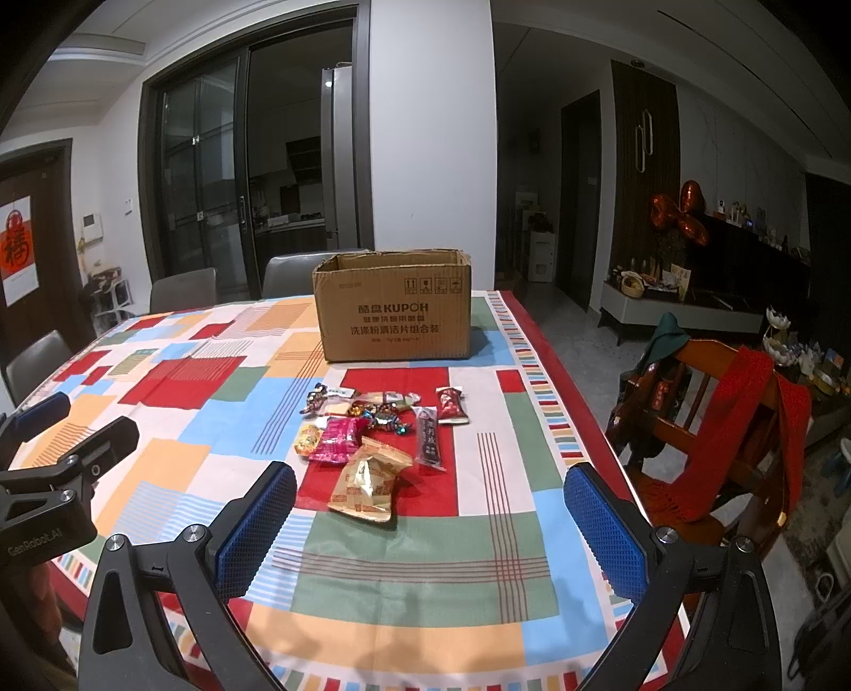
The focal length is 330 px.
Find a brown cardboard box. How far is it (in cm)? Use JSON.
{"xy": [392, 307], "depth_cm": 46.9}
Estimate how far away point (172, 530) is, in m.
0.223
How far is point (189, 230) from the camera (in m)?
1.481
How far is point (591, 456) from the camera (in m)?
0.320
